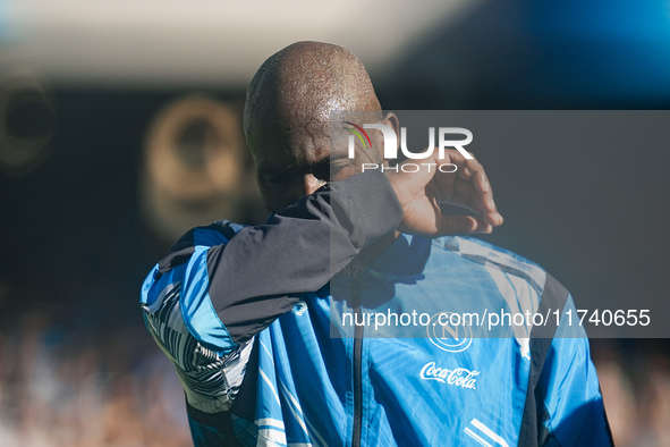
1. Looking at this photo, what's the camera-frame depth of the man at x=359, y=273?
1.25 meters
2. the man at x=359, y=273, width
0.55 meters
